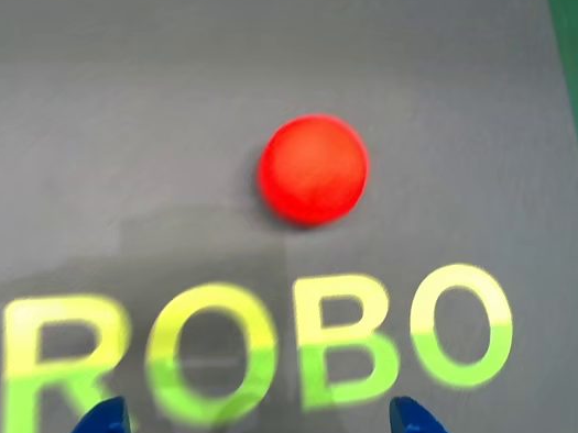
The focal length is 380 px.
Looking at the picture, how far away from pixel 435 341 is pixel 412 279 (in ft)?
0.087

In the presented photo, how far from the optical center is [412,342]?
159 millimetres

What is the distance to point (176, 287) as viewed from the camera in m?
0.139

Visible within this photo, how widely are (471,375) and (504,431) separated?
0.026m

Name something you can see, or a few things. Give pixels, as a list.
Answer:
- red ball (312, 169)

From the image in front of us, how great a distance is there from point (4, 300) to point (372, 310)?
13.4 centimetres

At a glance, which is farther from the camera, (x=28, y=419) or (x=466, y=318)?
(x=466, y=318)

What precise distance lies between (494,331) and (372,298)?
0.058 meters

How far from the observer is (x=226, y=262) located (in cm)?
14.4

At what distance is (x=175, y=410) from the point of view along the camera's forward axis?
13.2 cm

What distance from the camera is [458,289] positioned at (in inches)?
6.67

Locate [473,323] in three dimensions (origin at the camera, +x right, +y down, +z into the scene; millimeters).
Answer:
(79, 46, 168)

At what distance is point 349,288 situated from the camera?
158 millimetres

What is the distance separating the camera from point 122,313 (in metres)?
0.133

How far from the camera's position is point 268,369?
0.142m

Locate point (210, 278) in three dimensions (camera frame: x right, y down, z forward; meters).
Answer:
(-0.029, 0.023, 0.142)
